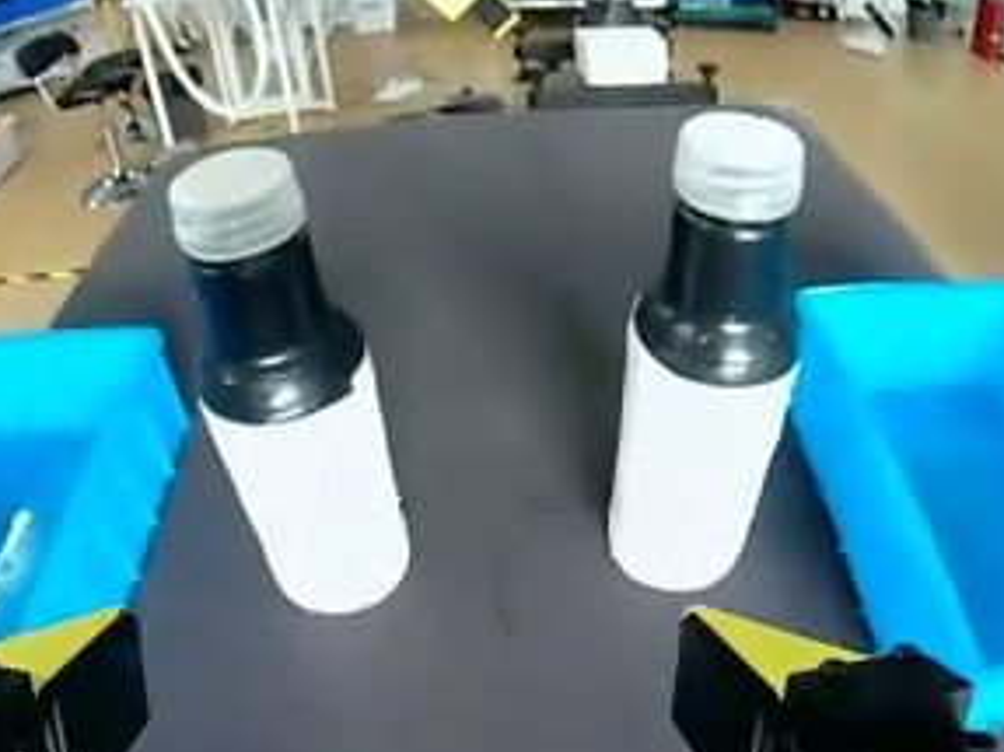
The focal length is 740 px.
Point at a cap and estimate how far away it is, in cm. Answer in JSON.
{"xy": [736, 173], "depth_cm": 19.4}
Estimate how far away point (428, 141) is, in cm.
68.6
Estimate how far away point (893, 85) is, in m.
2.838
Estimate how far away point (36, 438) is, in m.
0.409
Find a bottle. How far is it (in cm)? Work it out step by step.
Location: (285, 376)
Edge pixels: (199, 404), (369, 362)
Apparent span = √((369 - 199)² + (404 - 362)²) = 175 px
Actual span ≈ 5.9 cm
Distance = focal length × actual span / apparent span = 740 × 5.9 / 175 = 24.9 cm
